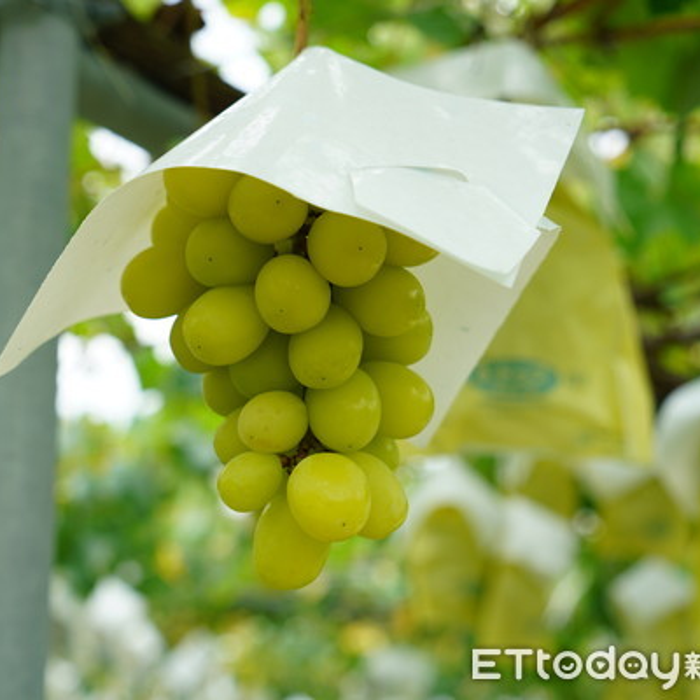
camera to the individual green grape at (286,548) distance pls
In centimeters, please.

It's about 54.1 cm away.

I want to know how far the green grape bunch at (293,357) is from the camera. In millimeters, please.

Somewhere near 551 mm.

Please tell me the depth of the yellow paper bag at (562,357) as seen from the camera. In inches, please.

39.1 in.

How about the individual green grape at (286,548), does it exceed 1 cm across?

yes

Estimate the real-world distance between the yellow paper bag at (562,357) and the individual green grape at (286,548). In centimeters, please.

Roughly 48.9 cm in a straight line.

